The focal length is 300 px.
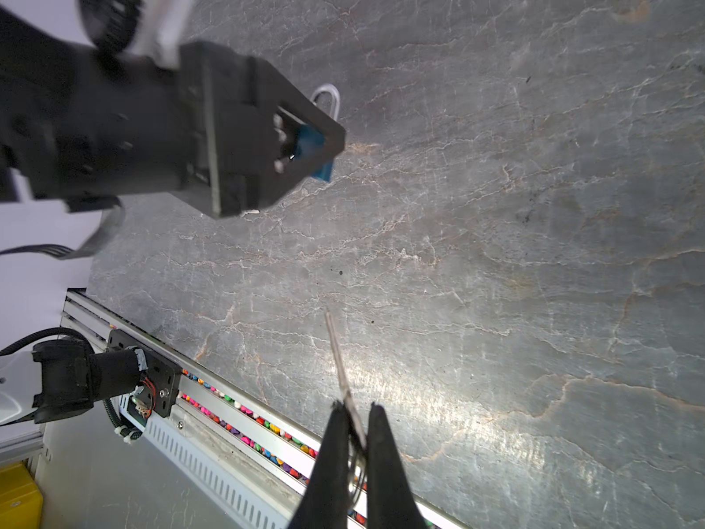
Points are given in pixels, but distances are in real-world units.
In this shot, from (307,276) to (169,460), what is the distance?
1.113 feet

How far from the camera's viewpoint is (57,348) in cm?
37.1

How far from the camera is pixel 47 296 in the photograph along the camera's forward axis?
0.624 m

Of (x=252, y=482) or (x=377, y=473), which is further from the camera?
(x=252, y=482)

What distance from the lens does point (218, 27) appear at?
46.9cm

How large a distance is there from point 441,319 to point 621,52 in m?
0.242

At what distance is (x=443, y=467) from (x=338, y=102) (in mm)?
363

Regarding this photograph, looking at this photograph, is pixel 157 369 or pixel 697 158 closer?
pixel 697 158

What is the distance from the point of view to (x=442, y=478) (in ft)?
0.858

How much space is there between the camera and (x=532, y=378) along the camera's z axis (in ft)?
0.770

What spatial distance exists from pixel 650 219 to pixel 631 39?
5.20 inches

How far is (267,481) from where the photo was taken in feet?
1.152

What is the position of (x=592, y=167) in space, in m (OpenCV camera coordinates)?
(0.186, -0.070, 0.225)

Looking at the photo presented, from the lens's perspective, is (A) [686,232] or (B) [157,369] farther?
(B) [157,369]

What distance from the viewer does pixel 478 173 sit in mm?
264

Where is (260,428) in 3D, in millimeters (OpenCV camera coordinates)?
(-110, 184, 365)

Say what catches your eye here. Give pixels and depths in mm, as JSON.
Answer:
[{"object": "blue padlock", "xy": [316, 151], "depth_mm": 200}, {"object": "key", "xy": [338, 357], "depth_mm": 309}]

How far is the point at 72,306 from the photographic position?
625 millimetres
